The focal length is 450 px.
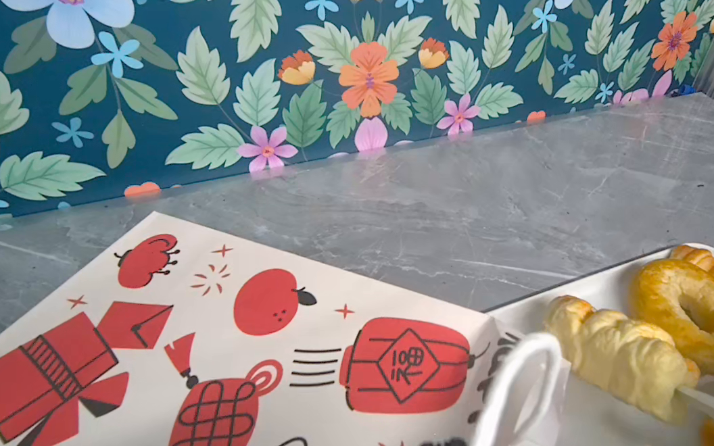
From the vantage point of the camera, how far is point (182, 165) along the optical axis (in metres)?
0.528

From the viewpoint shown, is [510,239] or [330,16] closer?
[510,239]

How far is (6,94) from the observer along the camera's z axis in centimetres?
44.9

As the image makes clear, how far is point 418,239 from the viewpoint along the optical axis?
441 millimetres

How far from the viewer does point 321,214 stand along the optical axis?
1.550ft

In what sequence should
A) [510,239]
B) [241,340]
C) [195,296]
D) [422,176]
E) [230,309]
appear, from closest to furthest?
1. [241,340]
2. [230,309]
3. [195,296]
4. [510,239]
5. [422,176]

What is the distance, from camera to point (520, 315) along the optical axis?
14.34 inches

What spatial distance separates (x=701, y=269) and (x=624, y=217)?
0.390 feet

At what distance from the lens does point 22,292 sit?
0.425 m

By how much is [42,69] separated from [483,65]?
0.440 m

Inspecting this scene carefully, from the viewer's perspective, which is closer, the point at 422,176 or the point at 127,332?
the point at 127,332

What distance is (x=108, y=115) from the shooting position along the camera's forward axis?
1.577 ft

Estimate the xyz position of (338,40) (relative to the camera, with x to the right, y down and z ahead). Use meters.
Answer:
(-0.016, -0.182, 0.490)

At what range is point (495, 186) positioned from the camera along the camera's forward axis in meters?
0.494

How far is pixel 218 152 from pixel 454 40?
0.957ft

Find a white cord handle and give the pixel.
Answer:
[497, 415]

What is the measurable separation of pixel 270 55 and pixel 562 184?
13.54 inches

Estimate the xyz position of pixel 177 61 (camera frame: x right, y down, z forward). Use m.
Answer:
(-0.162, -0.144, 0.465)

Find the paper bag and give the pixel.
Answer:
(174,395)
